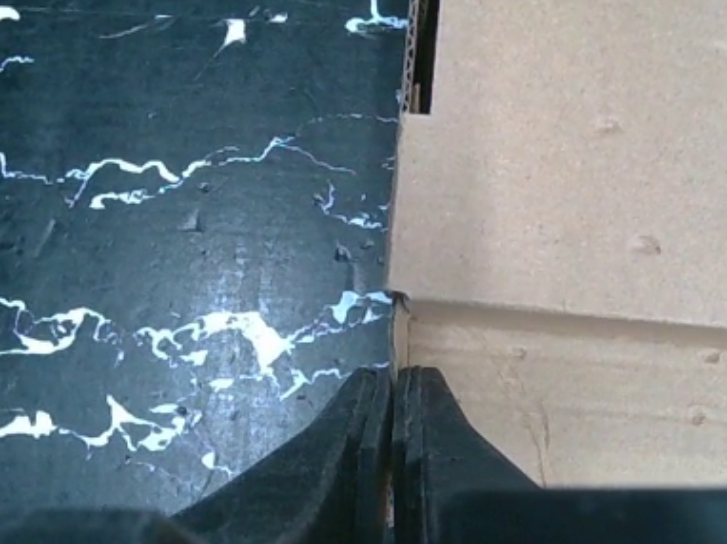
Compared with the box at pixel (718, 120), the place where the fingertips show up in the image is lower.
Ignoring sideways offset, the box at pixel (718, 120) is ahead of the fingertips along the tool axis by 2 centimetres.
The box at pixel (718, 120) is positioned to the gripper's right.
